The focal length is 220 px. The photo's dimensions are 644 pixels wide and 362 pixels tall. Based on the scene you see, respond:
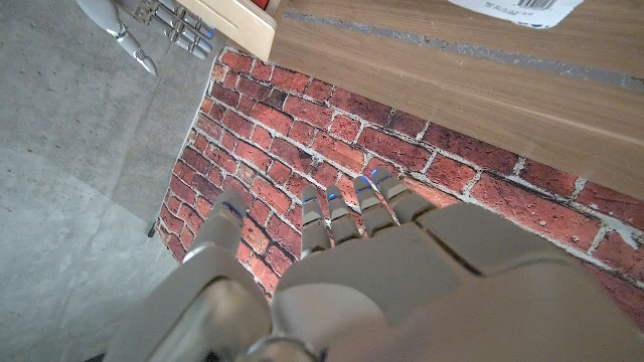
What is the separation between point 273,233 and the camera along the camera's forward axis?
0.72 metres

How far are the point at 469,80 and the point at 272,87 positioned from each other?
2.116 ft

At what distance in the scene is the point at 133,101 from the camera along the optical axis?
85.6cm

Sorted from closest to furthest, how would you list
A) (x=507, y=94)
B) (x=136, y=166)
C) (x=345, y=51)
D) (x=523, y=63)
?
1. (x=523, y=63)
2. (x=507, y=94)
3. (x=345, y=51)
4. (x=136, y=166)

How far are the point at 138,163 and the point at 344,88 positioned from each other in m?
0.95

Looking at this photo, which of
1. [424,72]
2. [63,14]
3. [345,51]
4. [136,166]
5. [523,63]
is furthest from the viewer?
[136,166]

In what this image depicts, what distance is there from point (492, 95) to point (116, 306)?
6.388ft

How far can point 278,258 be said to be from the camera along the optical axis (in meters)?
0.70

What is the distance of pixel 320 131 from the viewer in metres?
0.69

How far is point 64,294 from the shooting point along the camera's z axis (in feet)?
3.60

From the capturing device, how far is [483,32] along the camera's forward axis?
0.25m

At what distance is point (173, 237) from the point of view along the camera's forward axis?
103.1cm

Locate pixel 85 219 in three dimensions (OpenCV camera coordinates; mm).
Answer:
(-1040, 110, 975)

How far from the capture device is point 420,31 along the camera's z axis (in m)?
0.29

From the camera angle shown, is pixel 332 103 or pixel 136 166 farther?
pixel 136 166

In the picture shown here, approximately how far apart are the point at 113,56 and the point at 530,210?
4.106 feet

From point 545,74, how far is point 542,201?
29.4 cm

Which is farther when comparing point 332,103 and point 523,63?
point 332,103

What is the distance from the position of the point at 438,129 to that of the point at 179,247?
1.09 meters

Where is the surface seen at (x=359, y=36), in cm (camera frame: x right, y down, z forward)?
(6.2, -24.2, 37.7)

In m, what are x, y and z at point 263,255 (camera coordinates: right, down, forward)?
(-0.196, 0.192, 0.731)

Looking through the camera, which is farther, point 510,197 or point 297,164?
point 297,164

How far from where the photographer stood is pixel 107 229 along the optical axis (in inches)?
41.51
